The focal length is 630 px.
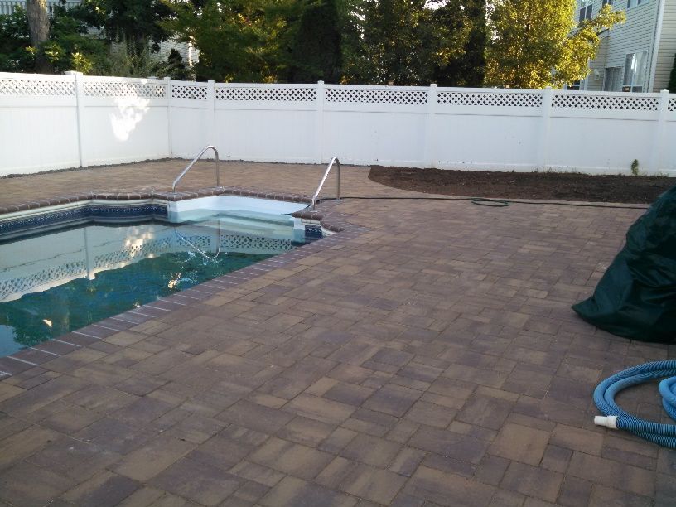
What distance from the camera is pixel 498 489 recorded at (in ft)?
8.18

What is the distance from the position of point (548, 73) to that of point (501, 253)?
10071 millimetres

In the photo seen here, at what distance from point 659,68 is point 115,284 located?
646 inches

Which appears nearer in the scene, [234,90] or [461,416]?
[461,416]

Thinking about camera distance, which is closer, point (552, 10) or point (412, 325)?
point (412, 325)

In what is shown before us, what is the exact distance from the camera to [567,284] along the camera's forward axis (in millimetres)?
5254

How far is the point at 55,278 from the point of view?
249 inches

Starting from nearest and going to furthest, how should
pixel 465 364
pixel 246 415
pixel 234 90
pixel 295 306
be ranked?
pixel 246 415 < pixel 465 364 < pixel 295 306 < pixel 234 90

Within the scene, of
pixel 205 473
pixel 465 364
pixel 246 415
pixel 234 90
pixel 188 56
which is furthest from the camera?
pixel 188 56

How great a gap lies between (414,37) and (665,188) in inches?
258

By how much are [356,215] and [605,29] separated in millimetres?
14122

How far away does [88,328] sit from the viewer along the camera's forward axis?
4.12 meters

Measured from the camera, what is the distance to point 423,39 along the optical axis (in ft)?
46.4

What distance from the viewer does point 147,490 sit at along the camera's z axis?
96.3 inches

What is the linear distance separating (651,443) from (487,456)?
31.0 inches

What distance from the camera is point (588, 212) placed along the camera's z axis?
860 cm

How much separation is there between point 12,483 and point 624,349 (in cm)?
341

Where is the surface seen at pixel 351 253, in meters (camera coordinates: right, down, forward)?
(0.13, 0.00, 6.12)

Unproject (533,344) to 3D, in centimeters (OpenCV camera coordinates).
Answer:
(124, 57, 400)

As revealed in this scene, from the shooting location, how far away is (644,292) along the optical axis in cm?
412

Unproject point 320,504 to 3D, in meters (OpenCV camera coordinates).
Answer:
(-0.07, 0.94, 2.38)

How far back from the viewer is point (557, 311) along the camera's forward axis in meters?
4.60
